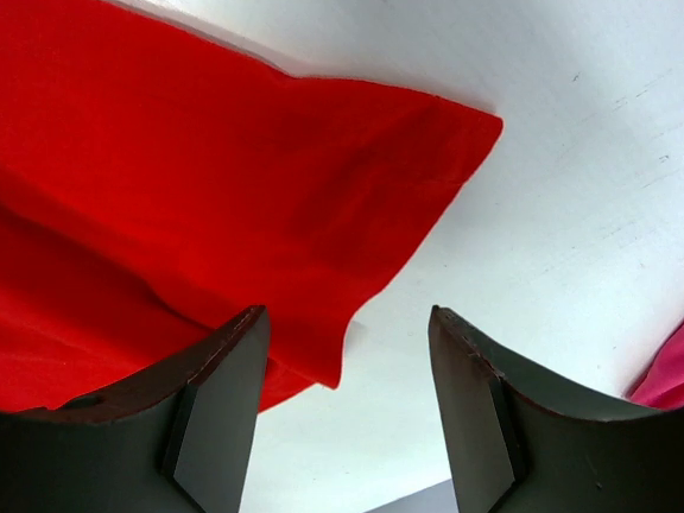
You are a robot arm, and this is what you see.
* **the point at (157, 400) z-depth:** 73 mm
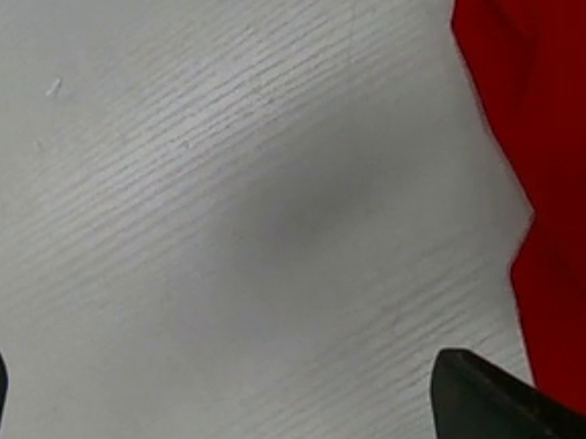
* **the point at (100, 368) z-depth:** 291 mm
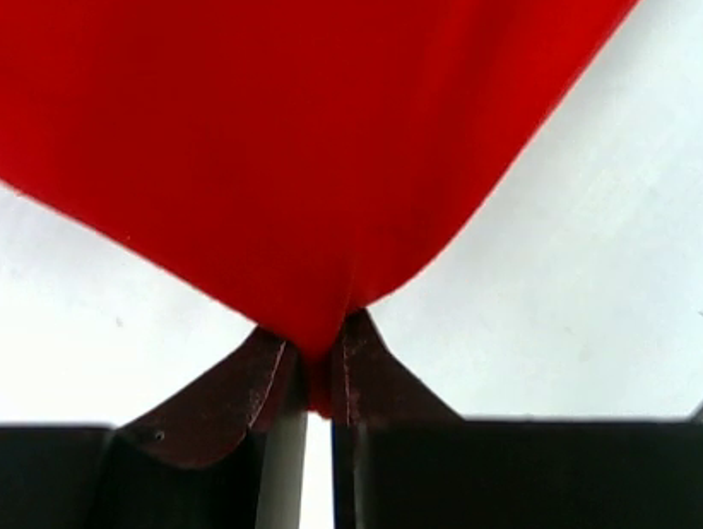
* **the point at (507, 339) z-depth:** 285 mm
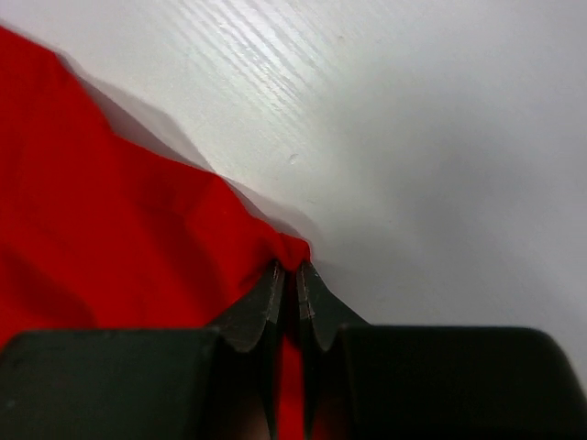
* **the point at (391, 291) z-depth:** 147 mm
